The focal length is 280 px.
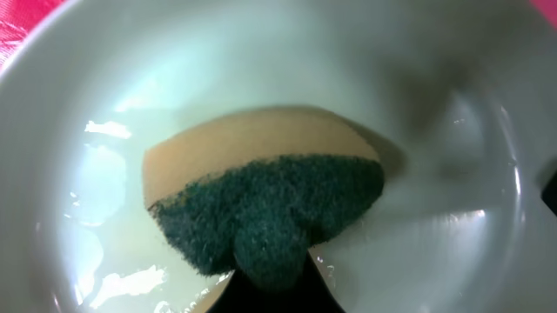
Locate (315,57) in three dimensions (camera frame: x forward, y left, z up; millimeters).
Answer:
(87, -11, 31)

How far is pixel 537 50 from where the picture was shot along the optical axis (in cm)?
8.7

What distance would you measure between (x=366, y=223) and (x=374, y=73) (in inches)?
2.08

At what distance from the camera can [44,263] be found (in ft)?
0.312

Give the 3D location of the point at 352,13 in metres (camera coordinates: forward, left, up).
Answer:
(0.080, -0.021, 0.041)

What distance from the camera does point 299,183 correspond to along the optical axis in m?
0.076

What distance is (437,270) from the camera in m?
0.108

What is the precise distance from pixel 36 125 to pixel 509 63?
0.145 meters

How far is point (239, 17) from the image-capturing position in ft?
0.255

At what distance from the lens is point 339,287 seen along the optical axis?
107mm

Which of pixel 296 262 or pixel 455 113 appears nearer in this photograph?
pixel 296 262

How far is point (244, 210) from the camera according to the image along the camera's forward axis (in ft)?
0.252

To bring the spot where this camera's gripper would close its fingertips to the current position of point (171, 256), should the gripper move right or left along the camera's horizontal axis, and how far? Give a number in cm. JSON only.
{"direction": "left", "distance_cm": 3.7}

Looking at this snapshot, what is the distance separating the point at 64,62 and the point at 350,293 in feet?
0.393

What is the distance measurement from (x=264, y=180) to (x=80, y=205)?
0.067m

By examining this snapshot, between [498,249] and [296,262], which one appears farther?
[498,249]

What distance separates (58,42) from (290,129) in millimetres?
65

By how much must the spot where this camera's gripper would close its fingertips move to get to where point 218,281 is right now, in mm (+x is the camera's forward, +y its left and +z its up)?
(5, 21, -11)

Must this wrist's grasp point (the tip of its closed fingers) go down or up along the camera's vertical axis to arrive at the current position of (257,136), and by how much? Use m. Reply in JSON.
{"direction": "up", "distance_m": 0.040}

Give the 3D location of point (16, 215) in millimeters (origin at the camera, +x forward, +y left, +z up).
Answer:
(87, 82, -18)

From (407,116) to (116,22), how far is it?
9.1 centimetres

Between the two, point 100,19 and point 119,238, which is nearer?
point 100,19

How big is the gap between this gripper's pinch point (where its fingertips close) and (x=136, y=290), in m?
0.053

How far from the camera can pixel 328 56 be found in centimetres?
8.7

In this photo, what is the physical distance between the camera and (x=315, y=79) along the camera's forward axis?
0.090 m
